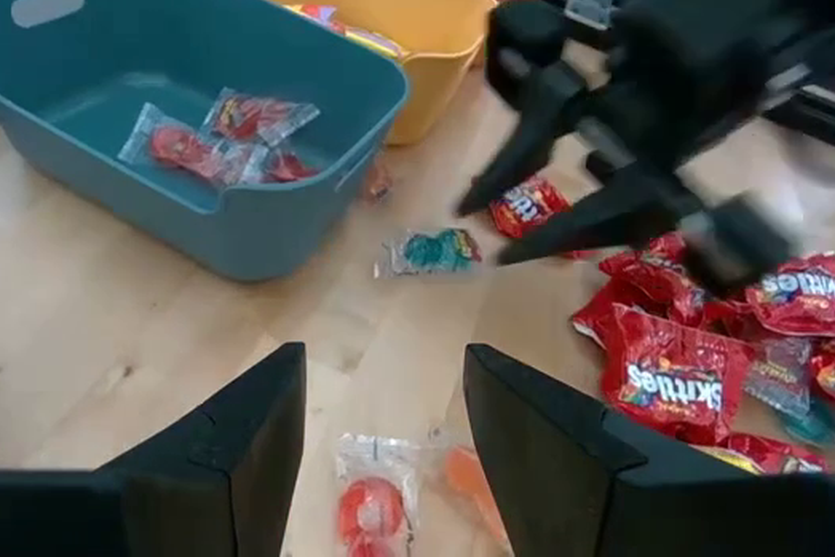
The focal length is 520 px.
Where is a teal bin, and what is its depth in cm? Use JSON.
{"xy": [79, 51], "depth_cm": 31.1}
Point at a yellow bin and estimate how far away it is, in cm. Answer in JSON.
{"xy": [427, 15], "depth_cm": 41.6}
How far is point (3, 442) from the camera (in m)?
0.193
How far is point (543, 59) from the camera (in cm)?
26.1
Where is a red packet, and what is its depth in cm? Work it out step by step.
Location: (674, 374)
Endpoints: (609, 359), (739, 399)
Apparent size = √((739 - 609)² + (399 - 359)²) = 136 px
True size ≈ 7.2 cm
Distance from the camera = focal length · true size / apparent size = 520 · 7.2 / 136 = 27.5 cm
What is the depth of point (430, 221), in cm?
32.8
